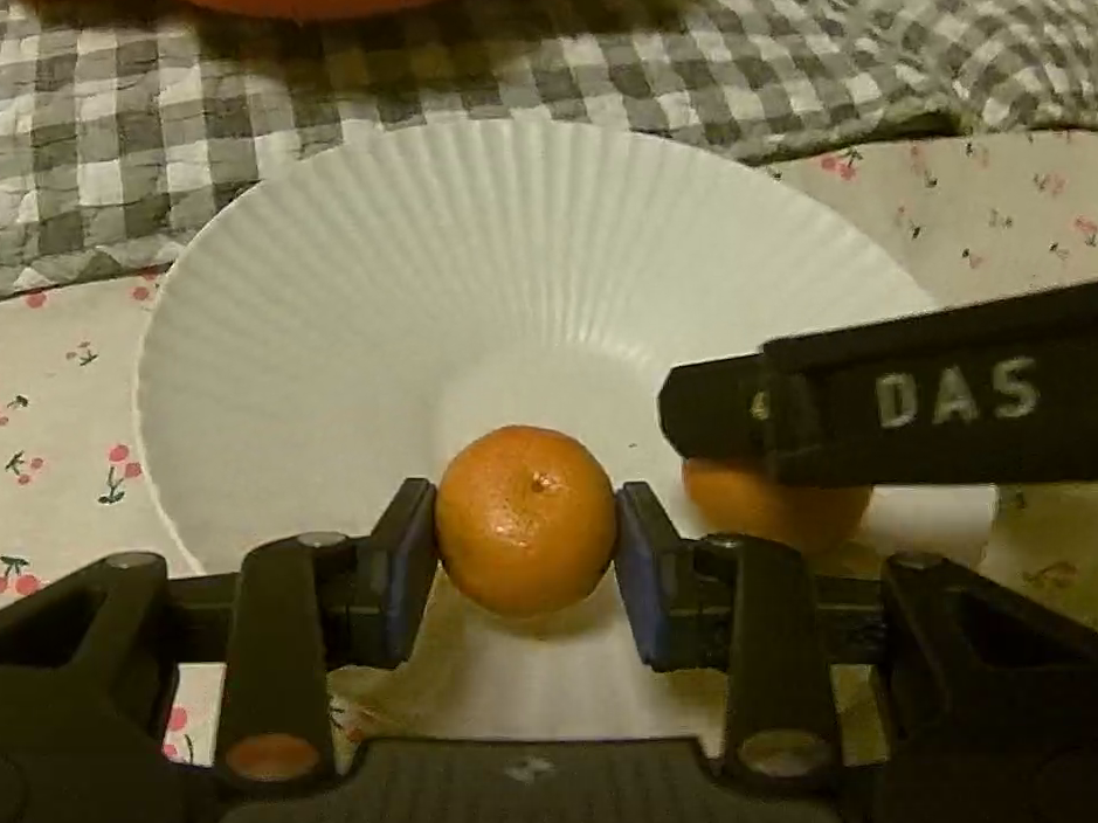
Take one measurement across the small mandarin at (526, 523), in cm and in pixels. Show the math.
Physical span ≈ 3.4 cm
Endpoints: (526, 426), (526, 623)
Apparent span = 623 − 426 = 197 px
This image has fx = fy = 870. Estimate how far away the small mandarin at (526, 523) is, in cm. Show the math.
Distance = focal length × physical span / apparent span = 870 × 3.4 / 197 = 15.0 cm
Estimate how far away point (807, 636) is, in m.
0.08
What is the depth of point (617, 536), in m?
0.14
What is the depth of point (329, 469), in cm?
19.5
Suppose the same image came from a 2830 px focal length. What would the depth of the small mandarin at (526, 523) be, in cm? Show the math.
Distance = focal length × physical span / apparent span = 2830 × 3.4 / 197 = 48.8 cm
